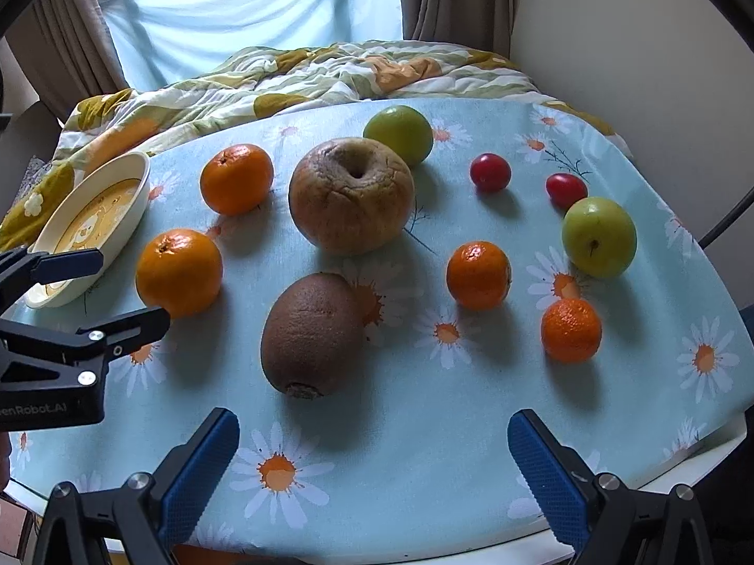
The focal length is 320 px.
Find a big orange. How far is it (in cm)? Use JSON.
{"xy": [180, 272], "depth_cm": 15.4}
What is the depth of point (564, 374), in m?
0.156
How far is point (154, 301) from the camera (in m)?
0.156
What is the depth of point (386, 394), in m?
0.160
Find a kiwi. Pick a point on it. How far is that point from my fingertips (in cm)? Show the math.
Where the fingertips would meet: at (373, 410), depth ≈ 12.9 cm
Kiwi: at (313, 334), depth ≈ 13.9 cm
Ahead = object depth − fingertip depth = 13.9 − 12.9 = 1.0 cm
Right of the fingertips ≈ -2.6 cm
Down from the fingertips ≈ -3.1 cm
Total distance = √(ahead² + right² + down²) = √(1.0² + (-2.6)² + (-3.1)²) = 4.2 cm
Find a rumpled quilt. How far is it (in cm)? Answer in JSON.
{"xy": [318, 81], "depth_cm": 69.8}
